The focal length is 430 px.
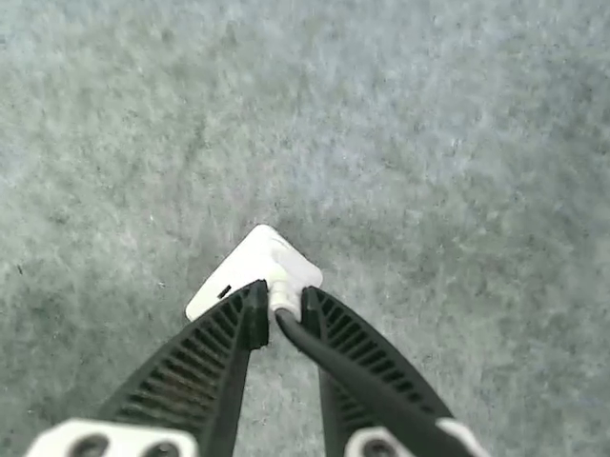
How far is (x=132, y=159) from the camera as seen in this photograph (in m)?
0.198

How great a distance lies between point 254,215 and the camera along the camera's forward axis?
19.2cm

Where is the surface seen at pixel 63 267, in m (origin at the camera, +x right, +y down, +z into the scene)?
(-0.114, 0.017, 0.196)

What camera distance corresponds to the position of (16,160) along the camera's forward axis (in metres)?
0.202

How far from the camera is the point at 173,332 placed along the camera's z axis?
0.625 feet

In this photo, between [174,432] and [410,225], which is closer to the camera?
[174,432]

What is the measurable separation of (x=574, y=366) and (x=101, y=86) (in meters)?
0.243

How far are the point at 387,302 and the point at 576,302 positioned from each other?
7.8cm

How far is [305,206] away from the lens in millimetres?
191

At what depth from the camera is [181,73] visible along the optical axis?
0.657ft

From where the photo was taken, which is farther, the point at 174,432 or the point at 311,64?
the point at 311,64

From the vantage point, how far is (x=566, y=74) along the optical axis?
0.625ft

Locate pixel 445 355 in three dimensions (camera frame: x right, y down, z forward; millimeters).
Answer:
(56, 54, 182)

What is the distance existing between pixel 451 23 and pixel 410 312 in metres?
0.132

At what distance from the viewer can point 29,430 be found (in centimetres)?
19.1

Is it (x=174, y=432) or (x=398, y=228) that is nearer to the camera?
(x=174, y=432)

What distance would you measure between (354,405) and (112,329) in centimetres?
14.3

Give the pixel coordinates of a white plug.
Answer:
(256, 268)
